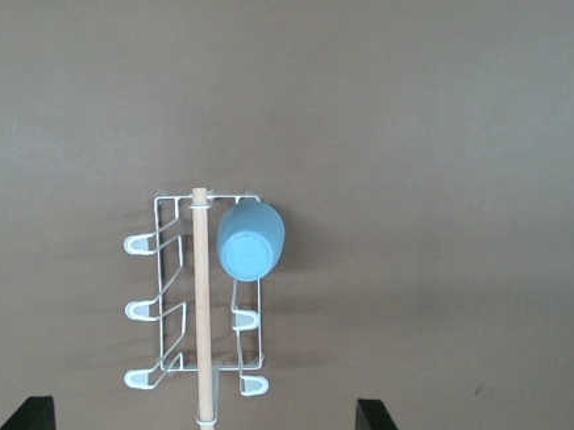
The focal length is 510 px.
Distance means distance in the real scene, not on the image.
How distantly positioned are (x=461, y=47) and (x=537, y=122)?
0.453 ft

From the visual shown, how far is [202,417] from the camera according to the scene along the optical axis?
485 millimetres

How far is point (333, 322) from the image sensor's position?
0.678 m

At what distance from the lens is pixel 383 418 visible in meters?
0.144

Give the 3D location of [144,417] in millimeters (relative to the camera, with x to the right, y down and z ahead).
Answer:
(-192, 273, 659)

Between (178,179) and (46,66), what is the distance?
0.214 m

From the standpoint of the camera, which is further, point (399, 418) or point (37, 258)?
point (399, 418)

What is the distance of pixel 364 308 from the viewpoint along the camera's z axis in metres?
0.681

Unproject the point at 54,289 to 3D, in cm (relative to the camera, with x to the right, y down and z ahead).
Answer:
(-30.3, 9.7, 63.3)

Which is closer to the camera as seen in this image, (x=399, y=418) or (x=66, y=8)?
(x=66, y=8)

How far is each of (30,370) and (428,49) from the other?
65.9 centimetres

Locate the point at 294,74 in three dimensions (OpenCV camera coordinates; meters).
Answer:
(0.007, -0.175, 0.646)

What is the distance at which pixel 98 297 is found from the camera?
0.640m

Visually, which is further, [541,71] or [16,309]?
[541,71]

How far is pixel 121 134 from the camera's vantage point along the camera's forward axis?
62.9 centimetres

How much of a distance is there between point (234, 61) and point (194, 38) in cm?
5.7

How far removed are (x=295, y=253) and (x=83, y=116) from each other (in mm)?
320

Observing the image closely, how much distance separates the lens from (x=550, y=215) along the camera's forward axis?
2.289 feet

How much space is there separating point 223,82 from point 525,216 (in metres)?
0.427

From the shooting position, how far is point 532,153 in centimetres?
68.8

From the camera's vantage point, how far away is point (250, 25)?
636mm
